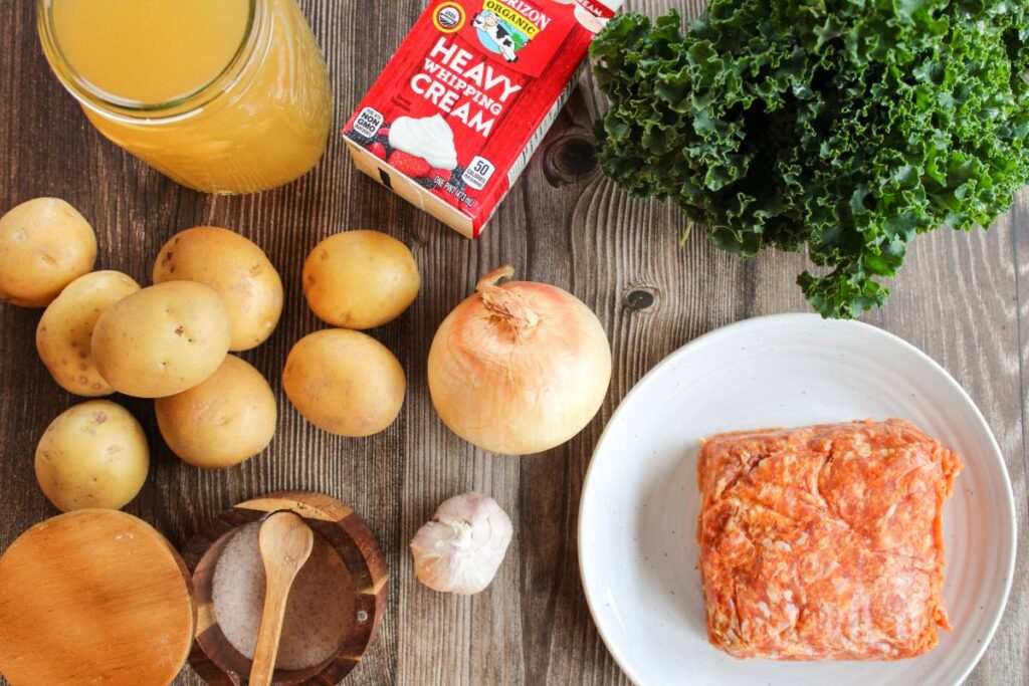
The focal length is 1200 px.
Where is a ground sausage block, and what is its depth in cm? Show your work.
Location: (823, 541)
Edge pixels: (701, 565), (939, 516)
Span in the image = √((939 − 701)² + (565 − 516)²) = 243 px
Actual span ≈ 11.4 cm
Depth = focal length × actual span / span in the image = 1200 × 11.4 / 243 = 56.3 cm
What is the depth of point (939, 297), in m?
0.636
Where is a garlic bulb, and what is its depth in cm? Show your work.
Location: (462, 544)
Edge pixels: (427, 586), (496, 501)
Span in the image = √((496 − 427)² + (586 − 501)²) = 109 px
Actual span ≈ 5.4 cm
Depth = focal length × actual span / span in the image = 1200 × 5.4 / 109 = 59.4 cm
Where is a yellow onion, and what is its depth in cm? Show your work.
Location: (518, 366)
Edge pixels: (433, 396), (606, 336)
Span in the image = √((606 − 433)² + (396 − 336)²) = 183 px
Actual span ≈ 8.7 cm
Depth = focal length × actual span / span in the image = 1200 × 8.7 / 183 = 57.0 cm
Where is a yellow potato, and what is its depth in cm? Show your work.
Location: (162, 339)
Edge pixels: (96, 366), (227, 313)
Span in the image = √((227 − 96)² + (366 − 313)²) = 141 px
Actual span ≈ 6.1 cm
Depth = focal length × actual span / span in the image = 1200 × 6.1 / 141 = 51.9 cm
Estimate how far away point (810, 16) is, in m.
0.495
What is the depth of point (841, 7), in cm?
48.9
